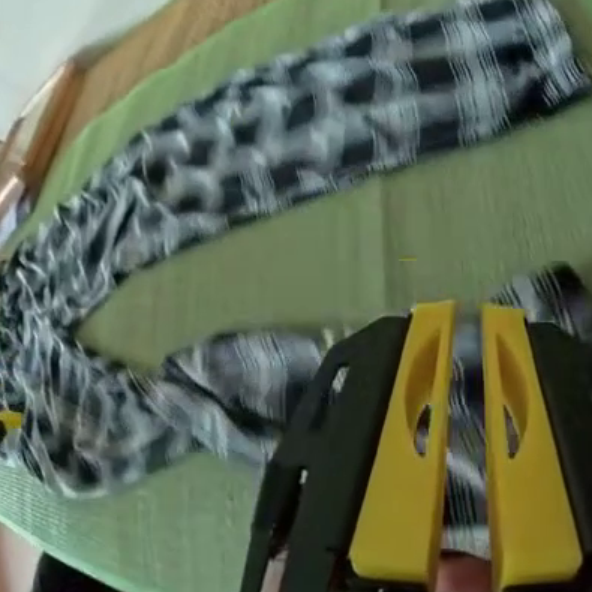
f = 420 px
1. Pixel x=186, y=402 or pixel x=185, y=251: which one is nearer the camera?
Going with pixel x=186, y=402.
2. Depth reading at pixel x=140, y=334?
Looks like 46 centimetres.
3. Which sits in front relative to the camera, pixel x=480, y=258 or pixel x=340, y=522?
Pixel x=340, y=522, it seems.
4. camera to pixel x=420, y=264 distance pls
It's roughly 28 centimetres from the lens.
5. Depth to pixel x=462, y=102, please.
Maybe 30 centimetres.
